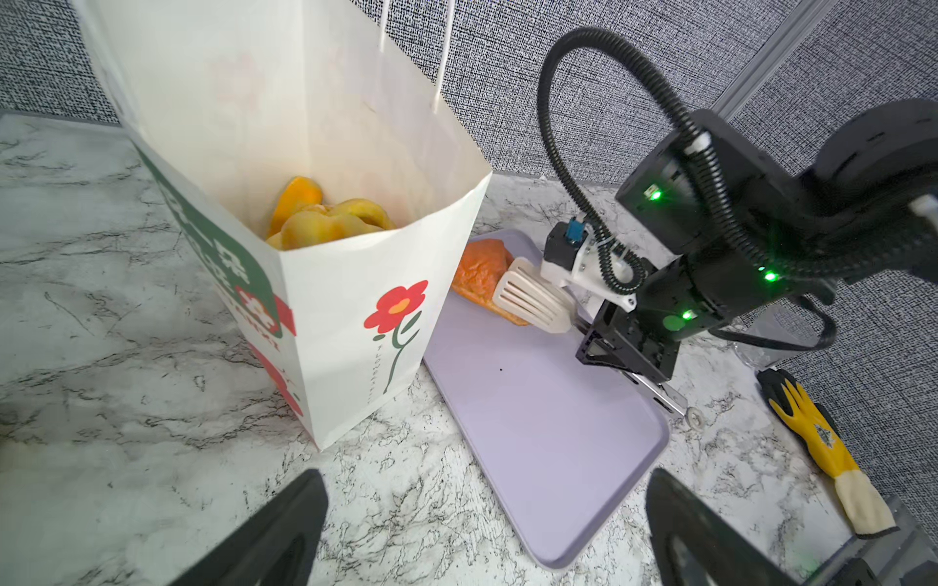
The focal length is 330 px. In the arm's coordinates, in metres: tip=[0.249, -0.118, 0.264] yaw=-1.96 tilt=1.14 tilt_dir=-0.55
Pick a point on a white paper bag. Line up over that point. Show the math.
White paper bag: pixel (345, 314)
Where the gripper would land: (379, 541)
Error right in the picture ≈ -0.052 m
Error up in the picture ≈ 0.073 m
Picture right, in the arm's axes = (cos(yaw), sin(yaw)) = (cos(-1.96), sin(-1.96)) = (-0.379, -0.925)
Picture up, in the arm's axes = (-sin(yaw), cos(yaw)) = (0.925, -0.379)
Move = error right × picture right + error up × picture up = -0.052 × (-0.379, -0.925) + 0.073 × (0.925, -0.379) = (0.087, 0.020) m
New position = tip + move = (0.249, -0.118) + (0.087, 0.020) = (0.336, -0.098) m
Length of the move = √(0.087² + 0.020²) = 0.089 m
Lined up before the move (within 0.02 m)? 0.089 ≥ 0.02, so no
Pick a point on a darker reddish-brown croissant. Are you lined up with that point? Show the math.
Darker reddish-brown croissant: pixel (479, 276)
Where the gripper would land: (379, 541)
Error right in the picture ≈ 0.057 m
Error up in the picture ≈ 0.220 m
Picture right, in the arm's axes = (cos(yaw), sin(yaw)) = (cos(-1.96), sin(-1.96)) = (-0.379, -0.925)
Picture up, in the arm's axes = (-sin(yaw), cos(yaw)) = (0.925, -0.379)
Move = error right × picture right + error up × picture up = 0.057 × (-0.379, -0.925) + 0.220 × (0.925, -0.379) = (0.182, -0.136) m
New position = tip + move = (0.249, -0.118) + (0.182, -0.136) = (0.431, -0.254) m
Length of the move = √(0.182² + (-0.136)²) = 0.227 m
Lined up (within 0.02 m)? 0.227 ≥ 0.02, so no
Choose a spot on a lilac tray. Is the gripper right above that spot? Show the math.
Lilac tray: pixel (548, 446)
Where the gripper would land: (379, 541)
Error right in the picture ≈ 0.178 m
Error up in the picture ≈ 0.088 m
Picture right, in the arm's axes = (cos(yaw), sin(yaw)) = (cos(-1.96), sin(-1.96)) = (-0.379, -0.925)
Picture up, in the arm's axes = (-sin(yaw), cos(yaw)) = (0.925, -0.379)
Move = error right × picture right + error up × picture up = 0.178 × (-0.379, -0.925) + 0.088 × (0.925, -0.379) = (0.014, -0.198) m
New position = tip + move = (0.249, -0.118) + (0.014, -0.198) = (0.263, -0.316) m
Length of the move = √(0.014² + (-0.198)²) = 0.198 m
Lined up (within 0.02 m)? 0.198 ≥ 0.02, so no
